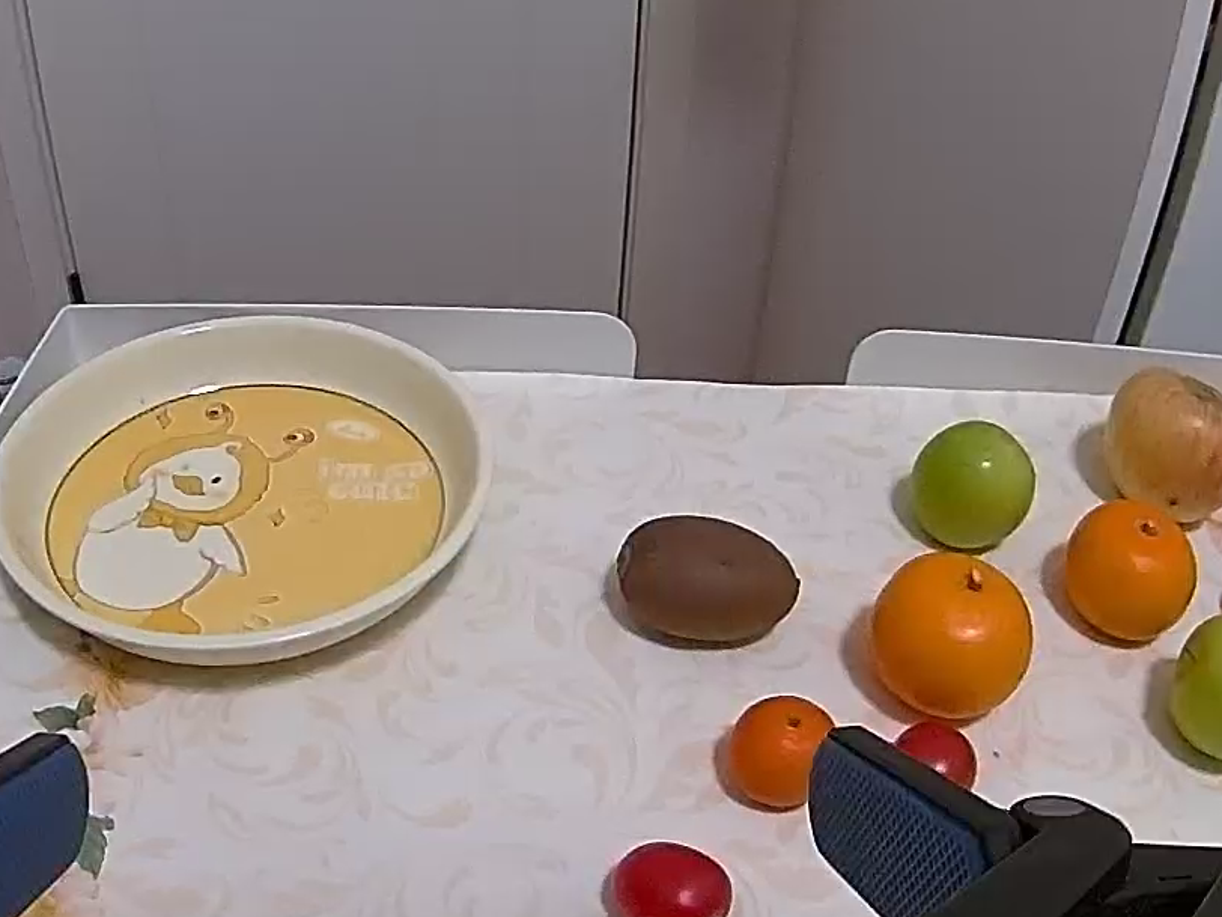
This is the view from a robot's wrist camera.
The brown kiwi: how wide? about 4.7 centimeters
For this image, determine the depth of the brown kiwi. about 38.4 centimeters
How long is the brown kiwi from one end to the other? about 6.6 centimeters
